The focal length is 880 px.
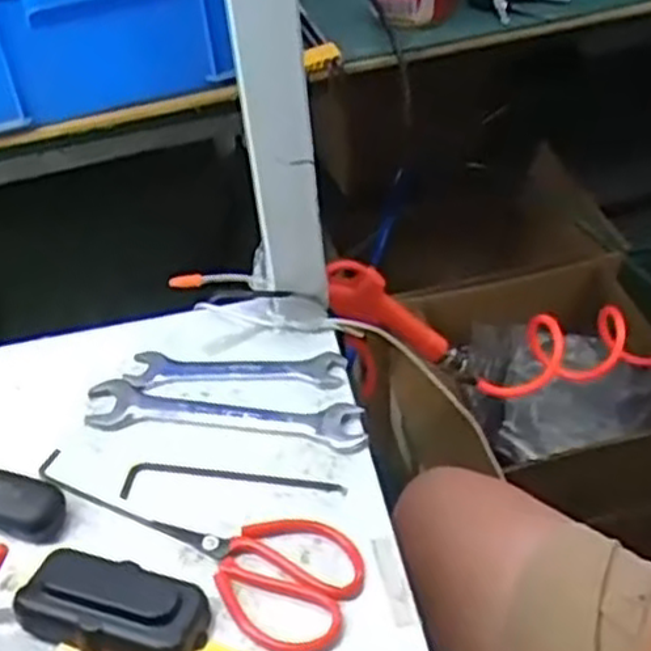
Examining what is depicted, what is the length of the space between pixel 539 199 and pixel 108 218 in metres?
0.789

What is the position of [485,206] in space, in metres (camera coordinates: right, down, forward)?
(0.212, -0.159, 1.180)

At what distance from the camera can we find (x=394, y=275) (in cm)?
130.3

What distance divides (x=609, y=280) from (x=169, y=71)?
0.745m

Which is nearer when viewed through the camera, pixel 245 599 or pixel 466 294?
pixel 245 599

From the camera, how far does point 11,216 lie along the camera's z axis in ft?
5.242

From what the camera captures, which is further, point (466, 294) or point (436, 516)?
point (466, 294)

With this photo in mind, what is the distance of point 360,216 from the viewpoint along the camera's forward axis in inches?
56.57

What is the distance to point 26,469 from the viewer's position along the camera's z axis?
1.927 ft

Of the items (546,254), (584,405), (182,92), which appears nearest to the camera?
(182,92)

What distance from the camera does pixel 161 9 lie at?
0.601 meters

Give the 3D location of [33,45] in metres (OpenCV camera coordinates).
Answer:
(-0.205, -0.197, 0.602)

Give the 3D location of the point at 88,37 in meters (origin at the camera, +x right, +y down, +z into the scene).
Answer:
(-0.167, -0.203, 0.607)

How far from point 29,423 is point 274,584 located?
21.6 centimetres

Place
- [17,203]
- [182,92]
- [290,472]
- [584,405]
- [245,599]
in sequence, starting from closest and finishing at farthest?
[245,599], [290,472], [182,92], [584,405], [17,203]

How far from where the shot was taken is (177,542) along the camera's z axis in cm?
54.4

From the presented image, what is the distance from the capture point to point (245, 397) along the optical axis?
63.2cm

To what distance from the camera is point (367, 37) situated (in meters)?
0.731

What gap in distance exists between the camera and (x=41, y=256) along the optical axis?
1.670 meters

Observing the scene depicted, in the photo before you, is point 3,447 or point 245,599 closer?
point 245,599

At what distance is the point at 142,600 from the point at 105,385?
0.189 m

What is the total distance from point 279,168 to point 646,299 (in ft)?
2.505

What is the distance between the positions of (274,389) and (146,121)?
0.235m
